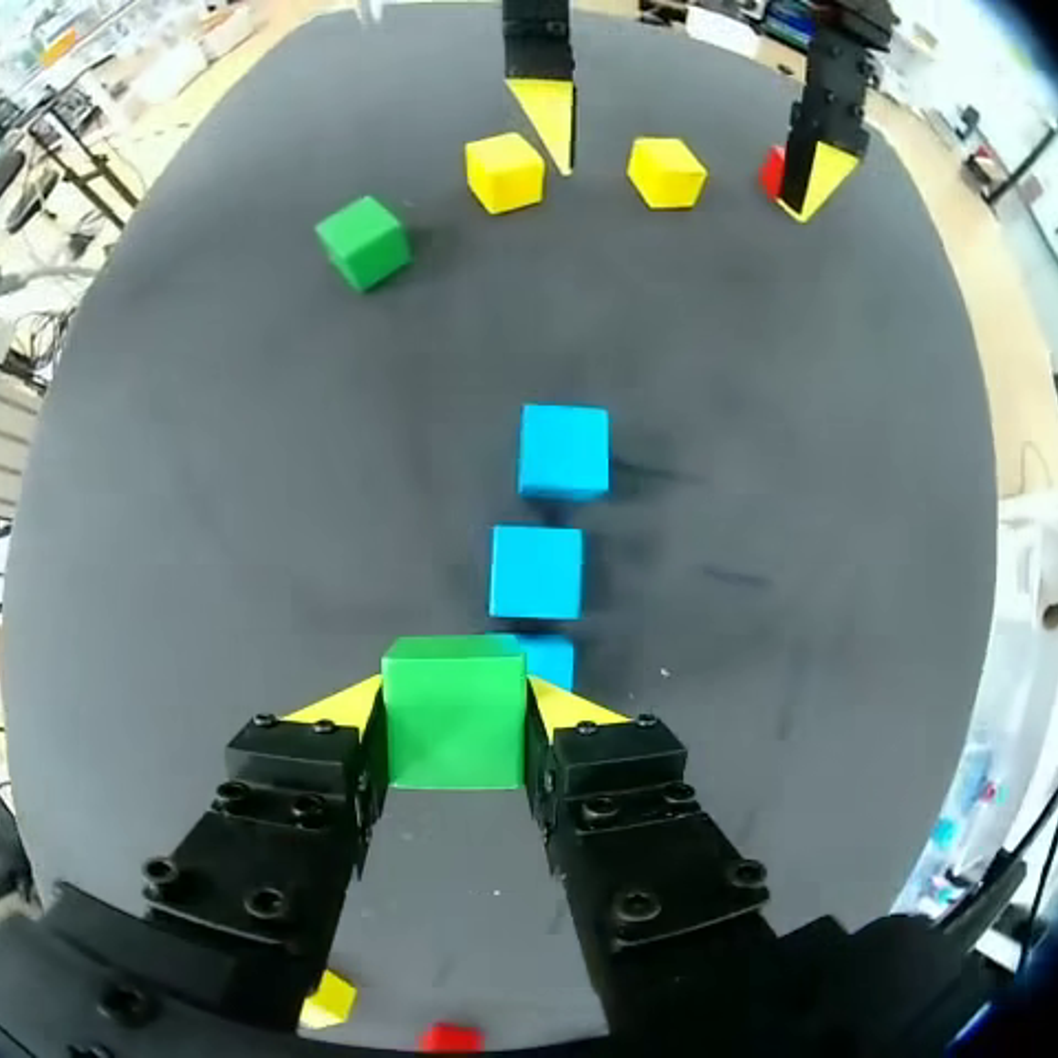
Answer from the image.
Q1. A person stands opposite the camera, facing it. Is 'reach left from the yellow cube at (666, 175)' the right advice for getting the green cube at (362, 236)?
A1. no

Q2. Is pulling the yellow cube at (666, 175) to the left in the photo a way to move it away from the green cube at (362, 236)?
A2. no

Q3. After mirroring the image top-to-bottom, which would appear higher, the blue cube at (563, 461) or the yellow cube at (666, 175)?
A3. the blue cube

